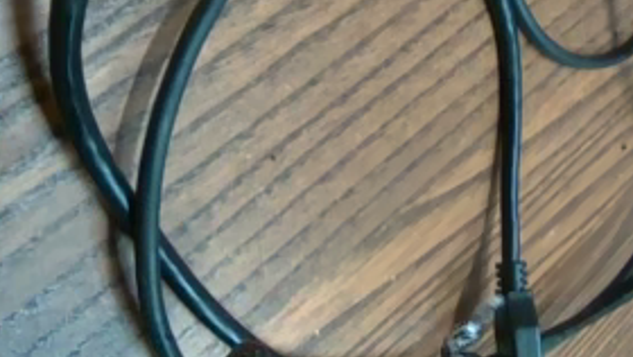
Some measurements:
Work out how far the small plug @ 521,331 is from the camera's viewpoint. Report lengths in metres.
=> The camera is 0.19 metres from the small plug @ 521,331.
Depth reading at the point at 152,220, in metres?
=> 0.13 metres, roughly.
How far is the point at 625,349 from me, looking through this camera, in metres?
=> Approximately 0.27 metres.
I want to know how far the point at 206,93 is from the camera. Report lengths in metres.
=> The camera is 0.13 metres from the point at 206,93.
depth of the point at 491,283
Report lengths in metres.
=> Roughly 0.20 metres.
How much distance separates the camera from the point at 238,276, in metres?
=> About 0.15 metres.
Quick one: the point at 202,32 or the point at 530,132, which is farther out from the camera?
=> The point at 530,132 is the farther one.
